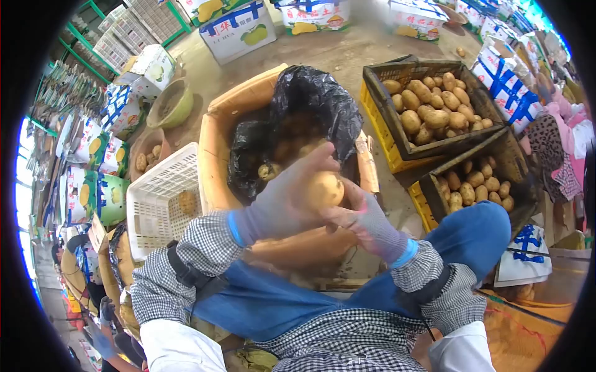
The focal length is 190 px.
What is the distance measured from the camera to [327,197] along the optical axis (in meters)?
0.244

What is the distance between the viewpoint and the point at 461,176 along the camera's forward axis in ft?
2.128

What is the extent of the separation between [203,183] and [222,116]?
25.4 centimetres

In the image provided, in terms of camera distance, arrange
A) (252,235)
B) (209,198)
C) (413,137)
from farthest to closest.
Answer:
1. (413,137)
2. (209,198)
3. (252,235)

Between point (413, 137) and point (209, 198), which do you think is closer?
point (209, 198)

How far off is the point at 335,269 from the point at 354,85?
36.30 inches

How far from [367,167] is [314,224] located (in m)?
0.204

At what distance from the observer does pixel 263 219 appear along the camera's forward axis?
24.1 centimetres

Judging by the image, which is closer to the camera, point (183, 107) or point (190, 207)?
point (190, 207)

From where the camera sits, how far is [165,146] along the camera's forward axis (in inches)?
32.94

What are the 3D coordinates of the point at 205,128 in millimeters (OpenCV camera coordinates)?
(-319, -177, 503)

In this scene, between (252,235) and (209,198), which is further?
(209,198)

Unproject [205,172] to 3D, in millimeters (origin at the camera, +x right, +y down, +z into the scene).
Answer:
(-279, -35, 461)

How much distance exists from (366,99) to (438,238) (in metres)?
0.691

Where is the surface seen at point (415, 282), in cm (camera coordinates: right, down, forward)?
(15.7, 14.2, 22.2)

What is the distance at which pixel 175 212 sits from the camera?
2.792ft

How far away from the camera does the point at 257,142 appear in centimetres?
60.5

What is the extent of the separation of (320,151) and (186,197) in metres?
0.829

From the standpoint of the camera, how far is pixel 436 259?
0.230 m

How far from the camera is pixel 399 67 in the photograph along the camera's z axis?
643 millimetres

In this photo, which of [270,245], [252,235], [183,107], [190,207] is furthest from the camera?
[183,107]

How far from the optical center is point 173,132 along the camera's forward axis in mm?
1018

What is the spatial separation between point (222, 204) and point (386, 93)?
65.3 cm
